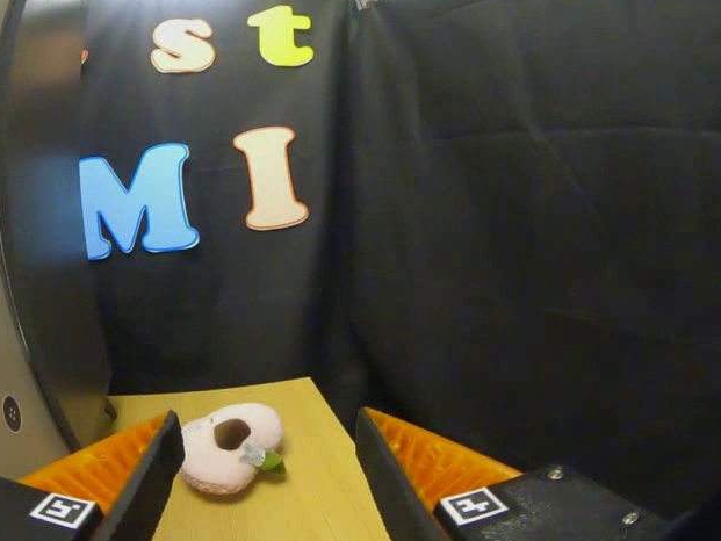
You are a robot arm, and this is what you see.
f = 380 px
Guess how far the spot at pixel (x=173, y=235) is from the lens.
Roughly 78.0cm.
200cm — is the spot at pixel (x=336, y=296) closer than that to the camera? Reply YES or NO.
YES.
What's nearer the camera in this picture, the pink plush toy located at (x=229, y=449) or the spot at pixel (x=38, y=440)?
The spot at pixel (x=38, y=440).
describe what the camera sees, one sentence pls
A gripper with orange-lined fingers is open around a pale pink plush toy on a light wooden surface, with black fabric and colourful cut-out letters behind it.
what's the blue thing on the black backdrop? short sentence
It's a cut-out letter M.
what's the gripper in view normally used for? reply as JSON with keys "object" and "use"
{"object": "gripper", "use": "grasping and holding objects"}
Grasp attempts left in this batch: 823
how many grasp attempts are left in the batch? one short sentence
There are 823 grasp attempts left.
